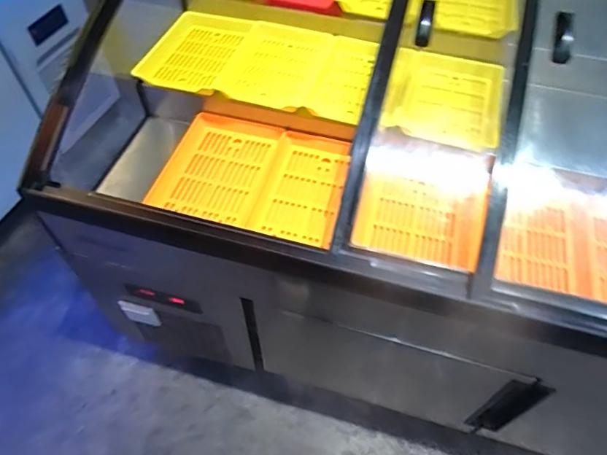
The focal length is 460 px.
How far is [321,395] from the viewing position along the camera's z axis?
1238 mm

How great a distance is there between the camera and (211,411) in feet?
4.097

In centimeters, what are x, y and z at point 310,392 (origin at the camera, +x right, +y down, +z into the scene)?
(1.9, 44.7, 124.1)

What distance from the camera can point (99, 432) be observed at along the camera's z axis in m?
1.225

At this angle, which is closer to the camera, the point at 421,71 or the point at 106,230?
the point at 106,230

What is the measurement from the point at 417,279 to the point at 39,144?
0.687 meters

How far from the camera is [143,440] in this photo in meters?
1.213

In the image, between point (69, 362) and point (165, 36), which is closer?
point (165, 36)

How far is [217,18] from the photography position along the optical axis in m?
1.097

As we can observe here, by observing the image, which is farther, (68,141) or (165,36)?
(68,141)

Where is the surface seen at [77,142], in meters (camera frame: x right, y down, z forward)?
(-0.765, -0.288, 1.555)

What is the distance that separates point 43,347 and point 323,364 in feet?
2.713

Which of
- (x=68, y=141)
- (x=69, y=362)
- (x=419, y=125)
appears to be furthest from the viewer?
(x=68, y=141)

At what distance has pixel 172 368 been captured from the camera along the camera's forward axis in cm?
130.2

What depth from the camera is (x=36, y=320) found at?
1380 millimetres

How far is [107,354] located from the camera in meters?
1.318

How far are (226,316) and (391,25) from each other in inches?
26.46

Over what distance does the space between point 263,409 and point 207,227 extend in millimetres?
698

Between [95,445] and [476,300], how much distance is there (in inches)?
42.14

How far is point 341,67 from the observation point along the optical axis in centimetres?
101.9

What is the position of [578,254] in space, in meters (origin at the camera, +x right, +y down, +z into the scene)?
(0.511, 0.051, 0.853)

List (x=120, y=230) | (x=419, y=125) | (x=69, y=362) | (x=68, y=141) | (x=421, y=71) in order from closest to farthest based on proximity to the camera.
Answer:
(x=120, y=230) → (x=419, y=125) → (x=421, y=71) → (x=69, y=362) → (x=68, y=141)

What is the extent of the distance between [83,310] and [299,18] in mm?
1039
